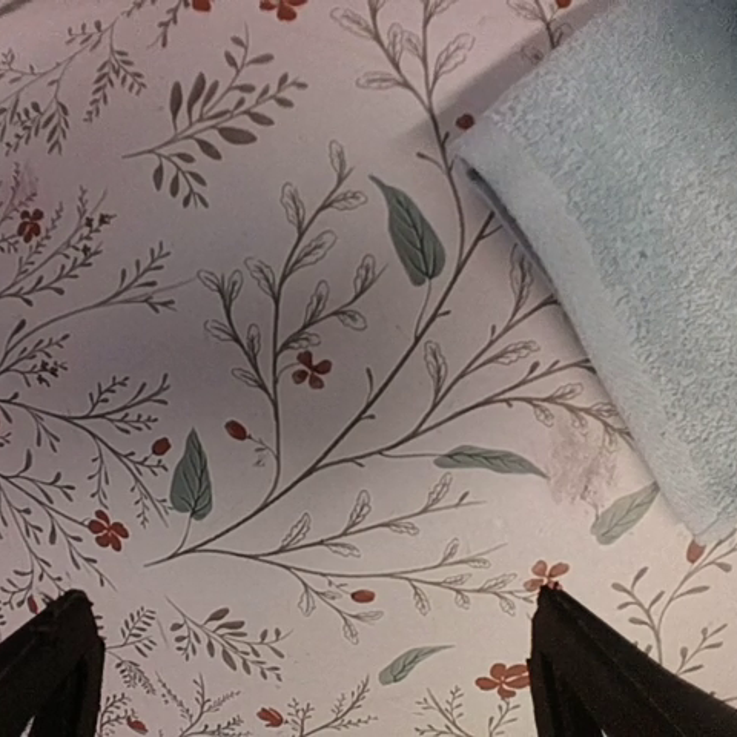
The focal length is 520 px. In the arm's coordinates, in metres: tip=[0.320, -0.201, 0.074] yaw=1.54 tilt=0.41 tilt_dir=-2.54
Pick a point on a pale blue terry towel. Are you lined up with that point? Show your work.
Pale blue terry towel: pixel (644, 160)
Where the gripper would land: (371, 498)
Offset right in the picture: about 0.080 m
Offset up in the picture: about 0.104 m
Picture right, in the arm's axes = (cos(yaw), sin(yaw)) = (cos(1.54), sin(1.54)) = (0.031, 1.000)
Picture up, in the arm's axes = (-sin(yaw), cos(yaw)) = (-1.000, 0.031)
Move = offset right * picture right + offset up * picture up = 0.080 * (0.031, 1.000) + 0.104 * (-1.000, 0.031) = (-0.102, 0.083) m
New position = tip + move = (0.320, -0.201) + (-0.102, 0.083) = (0.218, -0.118) m
Length of the move = sqrt((-0.102)^2 + 0.083^2) = 0.132 m
Lined up (within 0.02 m)? 0.132 >= 0.02, so no
